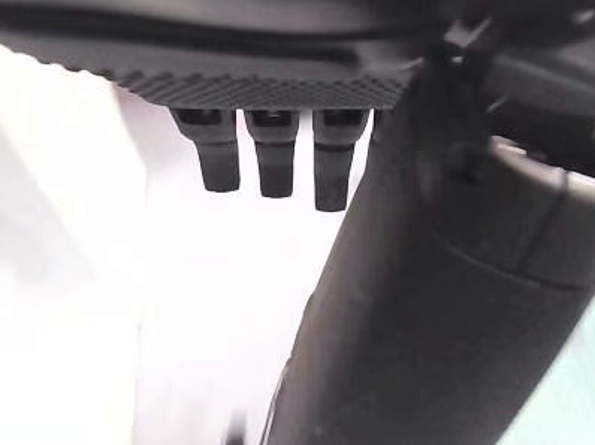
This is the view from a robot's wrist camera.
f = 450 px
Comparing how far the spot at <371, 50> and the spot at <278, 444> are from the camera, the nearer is the spot at <371, 50>.
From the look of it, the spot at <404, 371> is 6.9 centimetres from the camera.
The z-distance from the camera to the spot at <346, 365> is 7.5 centimetres.
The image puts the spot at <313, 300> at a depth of 8.9 centimetres.
